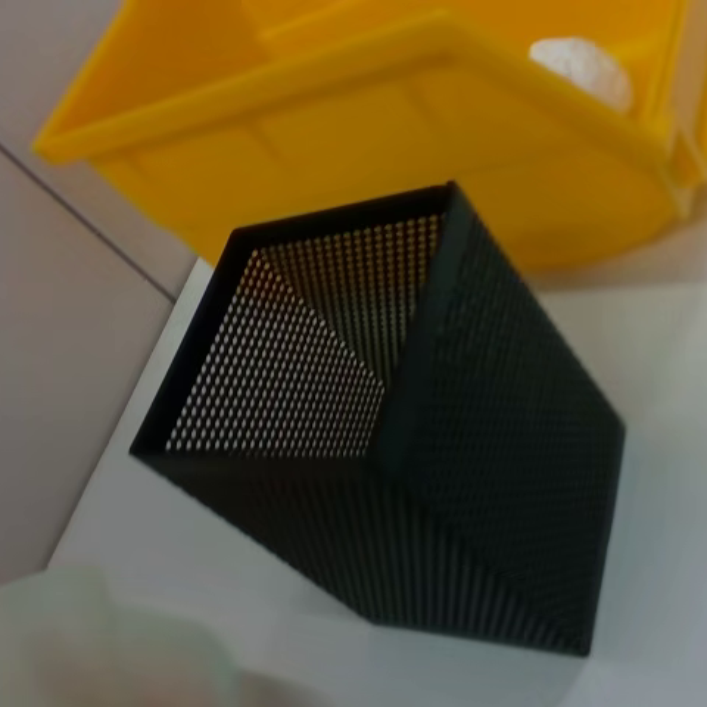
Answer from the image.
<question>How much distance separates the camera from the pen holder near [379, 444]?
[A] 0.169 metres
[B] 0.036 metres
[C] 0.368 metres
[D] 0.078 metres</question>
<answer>[A]</answer>
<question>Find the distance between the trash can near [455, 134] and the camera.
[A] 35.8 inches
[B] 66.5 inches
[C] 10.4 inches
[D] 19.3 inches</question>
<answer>[C]</answer>
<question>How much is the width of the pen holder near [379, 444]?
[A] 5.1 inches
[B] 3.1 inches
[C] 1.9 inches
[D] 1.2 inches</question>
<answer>[A]</answer>
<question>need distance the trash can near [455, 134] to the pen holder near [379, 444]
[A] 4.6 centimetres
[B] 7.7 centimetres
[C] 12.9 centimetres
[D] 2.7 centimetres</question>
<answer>[C]</answer>
